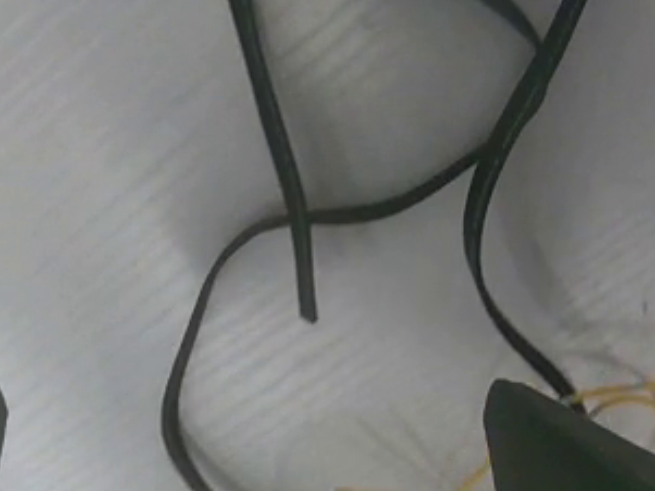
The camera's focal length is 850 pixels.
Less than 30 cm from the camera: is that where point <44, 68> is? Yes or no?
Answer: Yes.
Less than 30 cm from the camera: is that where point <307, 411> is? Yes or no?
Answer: Yes.
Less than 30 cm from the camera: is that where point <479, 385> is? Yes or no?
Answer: Yes.
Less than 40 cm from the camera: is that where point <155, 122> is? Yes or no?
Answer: Yes.
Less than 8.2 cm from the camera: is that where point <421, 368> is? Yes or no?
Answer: No.
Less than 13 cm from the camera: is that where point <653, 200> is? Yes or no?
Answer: No.
